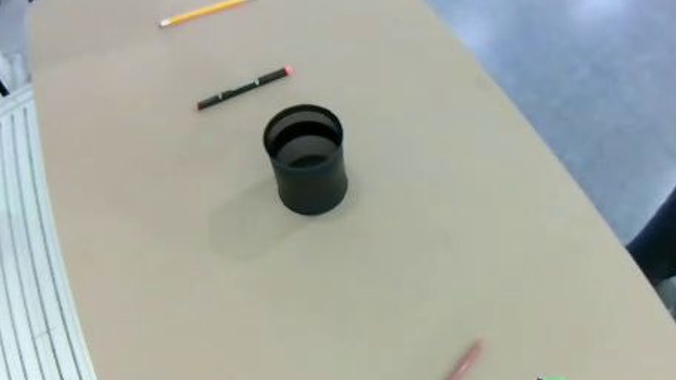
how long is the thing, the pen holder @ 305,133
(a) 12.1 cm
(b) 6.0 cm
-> a
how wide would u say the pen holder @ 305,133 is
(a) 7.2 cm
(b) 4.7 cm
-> a
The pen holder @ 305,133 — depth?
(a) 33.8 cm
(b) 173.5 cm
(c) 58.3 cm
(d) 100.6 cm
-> c
